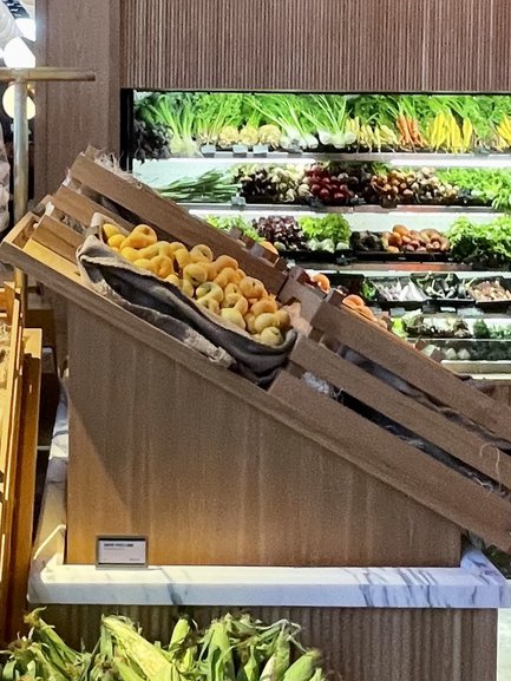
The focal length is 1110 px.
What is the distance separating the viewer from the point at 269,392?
2.40 meters

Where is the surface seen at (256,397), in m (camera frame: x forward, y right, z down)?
(2.41, 0.00, 0.12)

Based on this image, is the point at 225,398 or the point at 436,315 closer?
the point at 225,398

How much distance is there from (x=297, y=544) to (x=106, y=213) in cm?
97

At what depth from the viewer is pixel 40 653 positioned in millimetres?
2126

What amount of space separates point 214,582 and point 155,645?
230mm

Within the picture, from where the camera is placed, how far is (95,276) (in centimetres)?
239

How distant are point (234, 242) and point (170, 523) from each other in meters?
0.86

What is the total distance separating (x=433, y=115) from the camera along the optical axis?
18.6 ft

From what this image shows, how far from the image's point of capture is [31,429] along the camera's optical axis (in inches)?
109

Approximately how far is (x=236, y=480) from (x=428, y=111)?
11.9 feet

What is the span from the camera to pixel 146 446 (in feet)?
8.09

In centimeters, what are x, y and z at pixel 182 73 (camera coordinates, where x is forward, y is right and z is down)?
(505, -34, -124)

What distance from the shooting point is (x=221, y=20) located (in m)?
5.03

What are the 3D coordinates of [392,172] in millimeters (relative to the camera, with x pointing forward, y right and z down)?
(5592, 685, -844)

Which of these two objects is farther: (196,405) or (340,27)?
(340,27)

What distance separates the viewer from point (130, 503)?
249 centimetres

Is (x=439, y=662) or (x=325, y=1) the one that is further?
(x=325, y=1)

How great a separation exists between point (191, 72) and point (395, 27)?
97cm

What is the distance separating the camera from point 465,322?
5.59 m

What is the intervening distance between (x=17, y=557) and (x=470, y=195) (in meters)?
3.67
